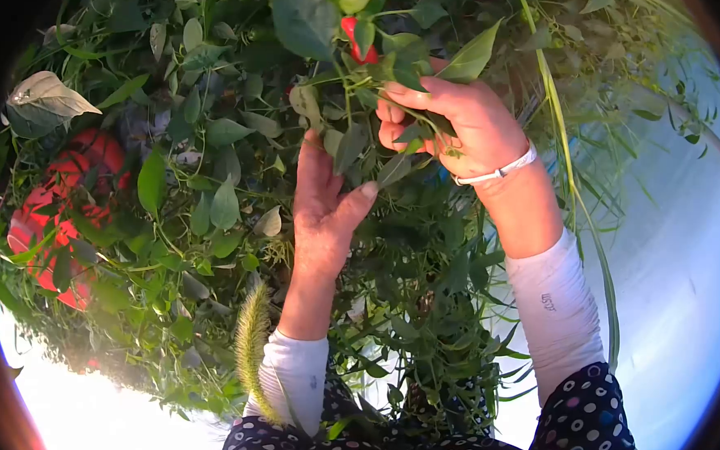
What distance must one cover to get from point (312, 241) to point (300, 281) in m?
0.045

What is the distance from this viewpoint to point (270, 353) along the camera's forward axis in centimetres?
23.5

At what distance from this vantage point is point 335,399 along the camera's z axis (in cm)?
32.7

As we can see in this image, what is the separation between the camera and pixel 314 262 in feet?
0.706

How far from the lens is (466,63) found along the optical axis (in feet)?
0.399

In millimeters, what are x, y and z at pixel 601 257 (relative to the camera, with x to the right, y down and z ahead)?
(197, 27, 132)

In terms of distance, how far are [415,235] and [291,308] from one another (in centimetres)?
19.0

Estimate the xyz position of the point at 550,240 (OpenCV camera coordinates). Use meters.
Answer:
(0.152, 0.013, 0.158)

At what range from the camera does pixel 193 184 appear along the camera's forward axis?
7.73 inches

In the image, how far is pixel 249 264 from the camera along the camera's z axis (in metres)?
0.238

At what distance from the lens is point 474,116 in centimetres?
12.9

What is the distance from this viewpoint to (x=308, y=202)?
0.711 ft

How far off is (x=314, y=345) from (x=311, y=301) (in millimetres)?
61

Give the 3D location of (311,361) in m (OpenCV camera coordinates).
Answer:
(-0.054, 0.150, 0.244)

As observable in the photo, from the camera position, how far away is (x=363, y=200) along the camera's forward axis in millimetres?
211
